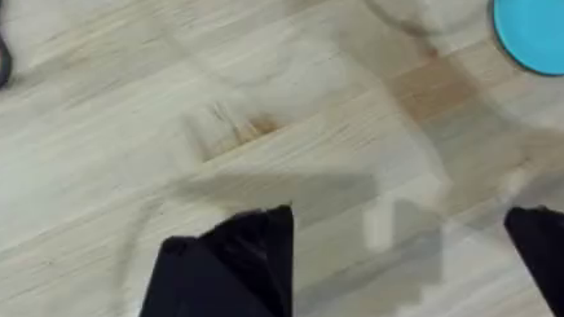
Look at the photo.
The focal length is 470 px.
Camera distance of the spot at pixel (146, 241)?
approx. 409 mm
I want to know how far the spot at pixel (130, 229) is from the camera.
approx. 410 mm
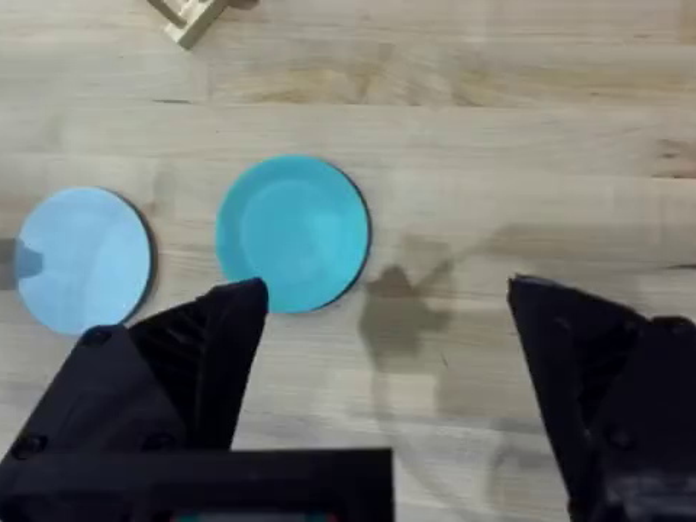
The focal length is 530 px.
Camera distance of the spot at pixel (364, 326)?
approx. 382 mm
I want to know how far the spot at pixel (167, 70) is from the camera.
approx. 421 mm
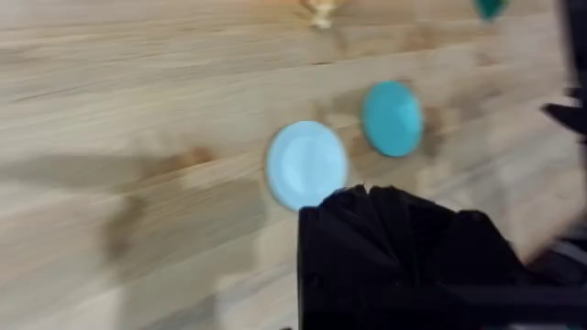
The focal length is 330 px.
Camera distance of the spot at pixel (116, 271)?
approx. 314 mm
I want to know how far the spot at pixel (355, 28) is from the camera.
approx. 484 mm
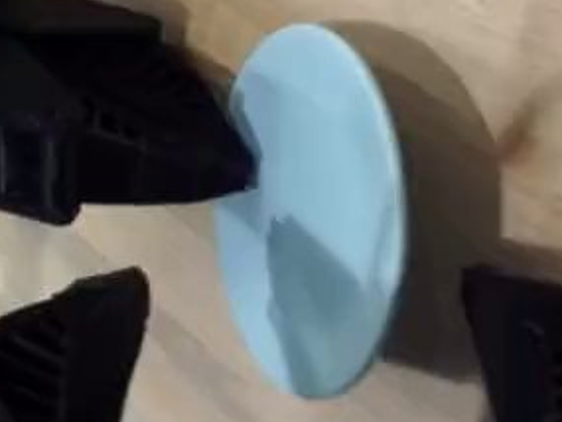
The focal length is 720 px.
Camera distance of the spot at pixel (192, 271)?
approx. 301 mm
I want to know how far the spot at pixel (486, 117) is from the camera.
approx. 207 mm
